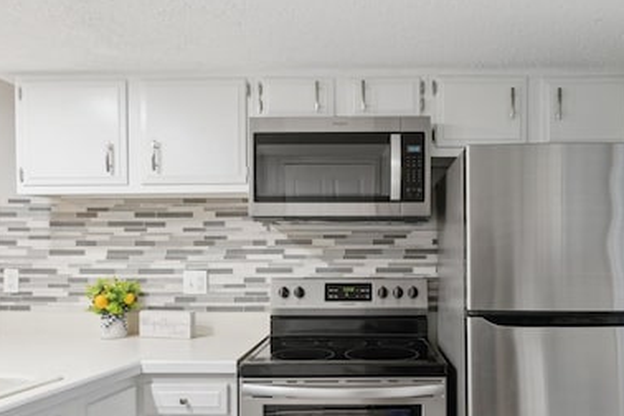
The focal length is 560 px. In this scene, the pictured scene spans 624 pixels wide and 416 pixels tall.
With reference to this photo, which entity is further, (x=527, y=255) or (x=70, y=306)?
(x=70, y=306)

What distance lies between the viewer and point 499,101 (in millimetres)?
2371

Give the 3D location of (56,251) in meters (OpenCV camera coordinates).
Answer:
(-1.23, 0.22, 2.86)

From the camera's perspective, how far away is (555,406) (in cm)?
170

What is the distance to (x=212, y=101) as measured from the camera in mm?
2513

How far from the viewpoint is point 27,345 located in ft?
8.21

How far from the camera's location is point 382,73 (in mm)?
2432

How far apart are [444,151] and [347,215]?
0.51 m

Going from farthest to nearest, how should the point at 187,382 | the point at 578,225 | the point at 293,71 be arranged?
the point at 293,71
the point at 187,382
the point at 578,225

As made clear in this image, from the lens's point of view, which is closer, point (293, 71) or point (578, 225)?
point (578, 225)

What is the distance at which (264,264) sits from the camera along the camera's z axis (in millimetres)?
2731

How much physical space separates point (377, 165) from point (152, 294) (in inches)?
50.8

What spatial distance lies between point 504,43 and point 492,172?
59cm

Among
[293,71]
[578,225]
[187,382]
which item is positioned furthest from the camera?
[293,71]

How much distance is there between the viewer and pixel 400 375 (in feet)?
6.32

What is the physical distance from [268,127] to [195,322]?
103 centimetres

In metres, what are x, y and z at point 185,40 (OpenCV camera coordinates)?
(-0.46, -0.62, 2.21)

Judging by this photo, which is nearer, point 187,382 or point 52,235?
point 187,382

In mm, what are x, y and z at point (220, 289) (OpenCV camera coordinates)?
(-434, 399, 2747)

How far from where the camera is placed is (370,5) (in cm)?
186

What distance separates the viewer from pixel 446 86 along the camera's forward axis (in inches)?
94.5

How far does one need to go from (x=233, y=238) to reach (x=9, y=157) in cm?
119

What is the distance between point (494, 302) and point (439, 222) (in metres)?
0.81
